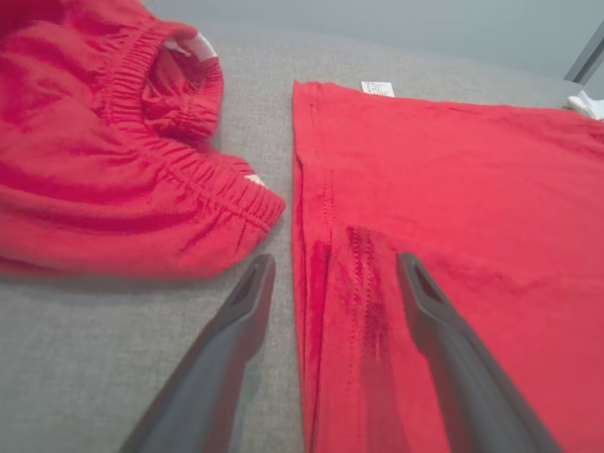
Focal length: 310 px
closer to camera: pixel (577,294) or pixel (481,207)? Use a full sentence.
In the depth comparison of pixel (577,294) and pixel (481,207), the closer one is pixel (577,294).
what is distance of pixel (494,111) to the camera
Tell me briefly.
The camera's distance to pixel (494,111) comes out to 22.9 centimeters.
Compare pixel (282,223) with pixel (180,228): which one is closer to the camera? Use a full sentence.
Comparing pixel (282,223) and pixel (180,228), the smaller distance from the camera belongs to pixel (180,228).
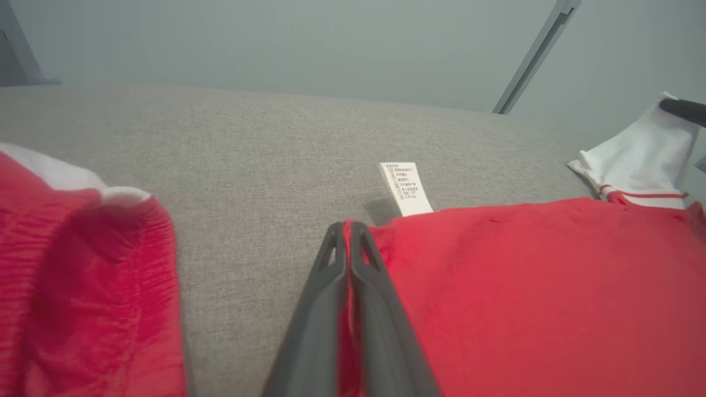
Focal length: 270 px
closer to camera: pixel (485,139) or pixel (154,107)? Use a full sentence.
In the depth comparison of pixel (485,139) and pixel (154,107), the closer one is pixel (154,107).
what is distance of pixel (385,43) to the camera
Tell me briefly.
The camera's distance to pixel (385,43) comes out to 52.0 centimeters.
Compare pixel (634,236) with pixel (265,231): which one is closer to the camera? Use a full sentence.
Comparing pixel (634,236) and pixel (265,231), the smaller distance from the camera belongs to pixel (265,231).
